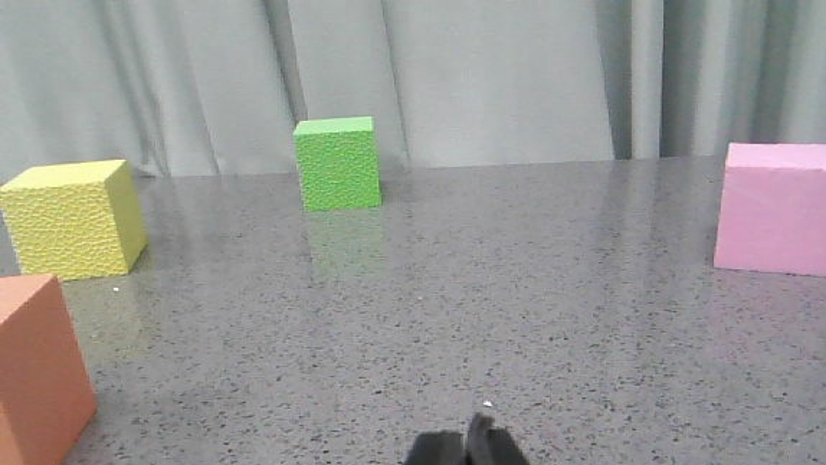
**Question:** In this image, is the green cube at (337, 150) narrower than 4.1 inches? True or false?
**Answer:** True

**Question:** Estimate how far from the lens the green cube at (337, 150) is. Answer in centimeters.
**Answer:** Approximately 54.1 centimeters

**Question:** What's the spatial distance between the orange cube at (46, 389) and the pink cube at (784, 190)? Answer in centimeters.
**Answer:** Approximately 35.7 centimeters

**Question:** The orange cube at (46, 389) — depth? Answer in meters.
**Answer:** Approximately 0.261 meters

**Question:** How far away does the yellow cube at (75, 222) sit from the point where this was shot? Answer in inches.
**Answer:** Approximately 16.9 inches

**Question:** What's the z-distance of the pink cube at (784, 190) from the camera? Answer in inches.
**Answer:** Approximately 14.9 inches

